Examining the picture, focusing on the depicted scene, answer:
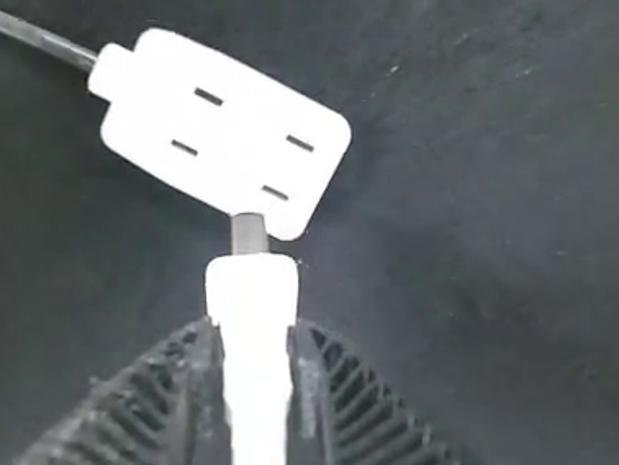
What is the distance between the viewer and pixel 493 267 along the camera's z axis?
18.2 cm

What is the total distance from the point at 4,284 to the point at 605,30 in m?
0.151

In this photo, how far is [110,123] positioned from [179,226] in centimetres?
3.1

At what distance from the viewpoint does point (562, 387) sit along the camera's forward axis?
0.625 ft

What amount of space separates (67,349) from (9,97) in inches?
2.41

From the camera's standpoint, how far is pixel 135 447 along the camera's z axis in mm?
95

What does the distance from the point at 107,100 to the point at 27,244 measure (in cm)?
3.9

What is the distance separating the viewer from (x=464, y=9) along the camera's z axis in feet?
0.550

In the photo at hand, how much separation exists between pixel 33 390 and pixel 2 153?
5.9 cm

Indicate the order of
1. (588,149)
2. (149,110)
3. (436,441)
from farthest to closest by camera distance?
1. (588,149)
2. (149,110)
3. (436,441)

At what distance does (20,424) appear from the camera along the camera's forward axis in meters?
0.185

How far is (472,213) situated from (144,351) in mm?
86

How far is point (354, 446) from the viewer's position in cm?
9.8

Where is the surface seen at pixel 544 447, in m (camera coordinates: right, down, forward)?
(0.061, 0.056, 0.194)

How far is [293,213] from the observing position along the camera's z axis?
0.162 m

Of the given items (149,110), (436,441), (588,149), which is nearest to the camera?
(436,441)

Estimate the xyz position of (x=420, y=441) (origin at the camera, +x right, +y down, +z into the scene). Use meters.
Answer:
(0.015, 0.028, 0.098)

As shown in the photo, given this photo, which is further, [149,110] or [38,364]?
[38,364]

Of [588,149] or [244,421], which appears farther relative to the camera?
[588,149]

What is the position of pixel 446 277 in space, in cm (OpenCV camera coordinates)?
(3.3, 1.1, 18.2)

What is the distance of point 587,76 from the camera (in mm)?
173

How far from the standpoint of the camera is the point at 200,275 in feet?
0.586

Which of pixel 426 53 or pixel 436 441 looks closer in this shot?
pixel 436 441
